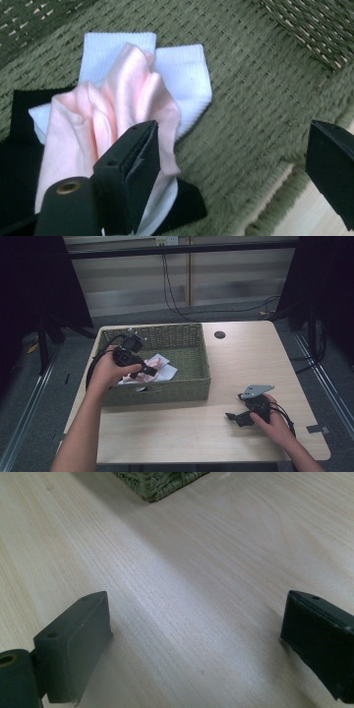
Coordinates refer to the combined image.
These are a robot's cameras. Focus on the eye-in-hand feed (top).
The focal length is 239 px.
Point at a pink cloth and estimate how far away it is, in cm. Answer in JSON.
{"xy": [120, 99], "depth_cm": 16.8}
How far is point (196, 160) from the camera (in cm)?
22.9
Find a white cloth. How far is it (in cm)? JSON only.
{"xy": [183, 71], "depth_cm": 24.0}
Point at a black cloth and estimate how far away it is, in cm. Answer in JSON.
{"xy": [0, 170], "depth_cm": 18.2}
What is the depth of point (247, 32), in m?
0.270
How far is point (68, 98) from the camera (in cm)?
18.7
